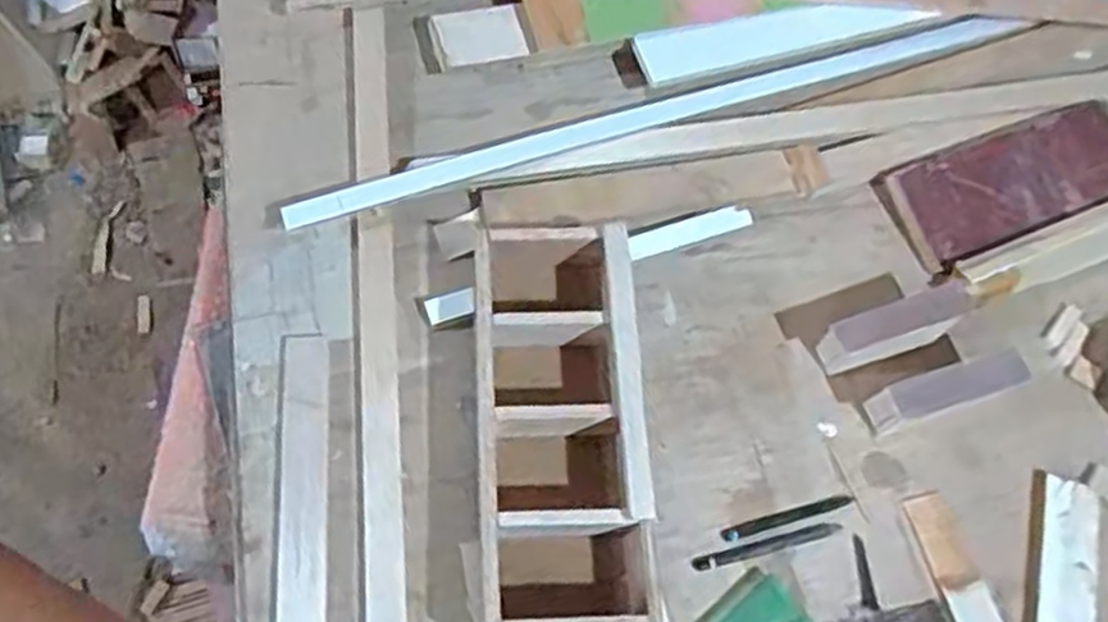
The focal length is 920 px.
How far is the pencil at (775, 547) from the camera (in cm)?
66.5
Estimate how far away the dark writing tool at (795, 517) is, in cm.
67.1
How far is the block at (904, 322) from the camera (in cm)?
70.8
